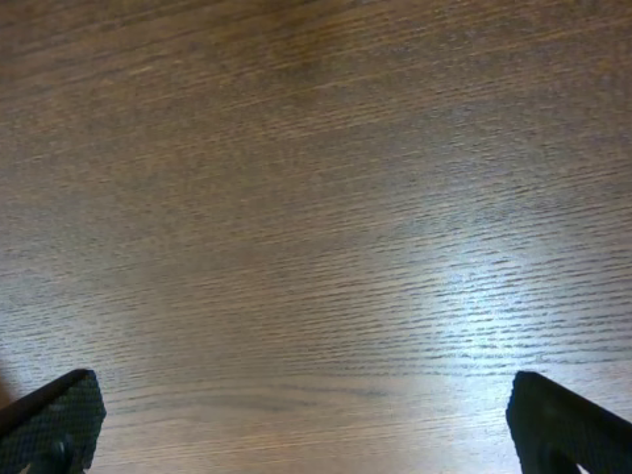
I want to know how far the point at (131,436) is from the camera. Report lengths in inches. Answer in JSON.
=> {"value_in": 9}
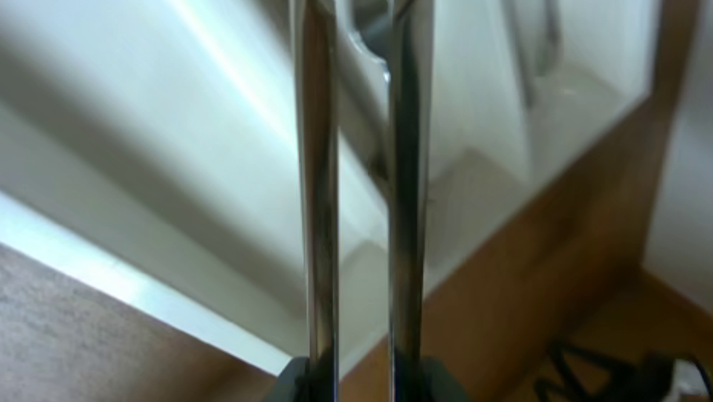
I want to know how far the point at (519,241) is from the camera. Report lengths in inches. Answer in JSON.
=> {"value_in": 20}
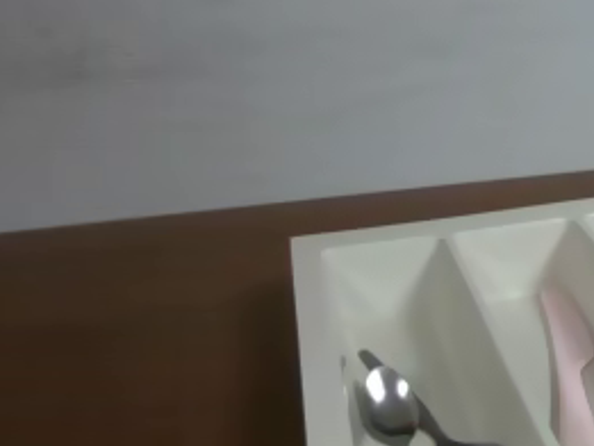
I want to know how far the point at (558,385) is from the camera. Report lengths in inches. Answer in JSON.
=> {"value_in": 14}
